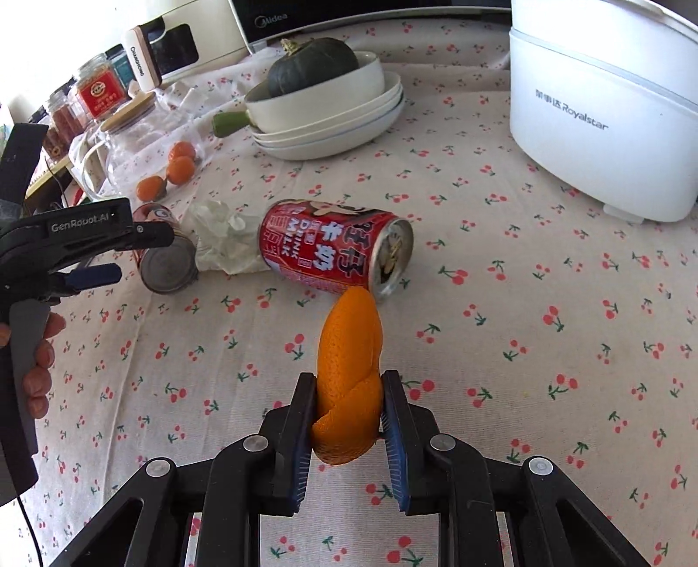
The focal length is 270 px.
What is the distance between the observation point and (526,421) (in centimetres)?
11.8

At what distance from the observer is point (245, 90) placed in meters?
0.356

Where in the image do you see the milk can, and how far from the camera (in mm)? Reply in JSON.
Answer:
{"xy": [336, 249], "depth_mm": 156}

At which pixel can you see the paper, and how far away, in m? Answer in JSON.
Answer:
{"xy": [222, 240], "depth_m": 0.190}

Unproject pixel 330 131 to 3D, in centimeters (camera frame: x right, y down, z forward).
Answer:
(-1.7, -14.5, 25.4)

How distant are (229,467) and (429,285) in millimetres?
145

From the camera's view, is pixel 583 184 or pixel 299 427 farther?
pixel 583 184

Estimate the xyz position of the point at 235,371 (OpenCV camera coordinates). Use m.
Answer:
(-0.067, 0.047, 0.170)

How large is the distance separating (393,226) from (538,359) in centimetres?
10.3

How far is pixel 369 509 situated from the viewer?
11.0 centimetres

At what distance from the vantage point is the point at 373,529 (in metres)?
0.104

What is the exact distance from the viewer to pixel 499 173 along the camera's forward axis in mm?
225

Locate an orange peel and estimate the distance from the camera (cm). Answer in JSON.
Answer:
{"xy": [349, 349], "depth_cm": 10.8}

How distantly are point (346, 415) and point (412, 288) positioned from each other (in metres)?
0.101

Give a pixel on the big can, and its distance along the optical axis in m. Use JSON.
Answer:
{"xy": [168, 262], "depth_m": 0.206}

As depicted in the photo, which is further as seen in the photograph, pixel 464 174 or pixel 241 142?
pixel 241 142

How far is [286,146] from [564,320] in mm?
269

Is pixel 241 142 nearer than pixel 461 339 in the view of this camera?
No

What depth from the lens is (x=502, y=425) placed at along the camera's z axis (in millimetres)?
120

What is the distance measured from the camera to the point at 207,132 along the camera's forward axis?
0.351 meters

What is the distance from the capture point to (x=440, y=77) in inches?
12.57
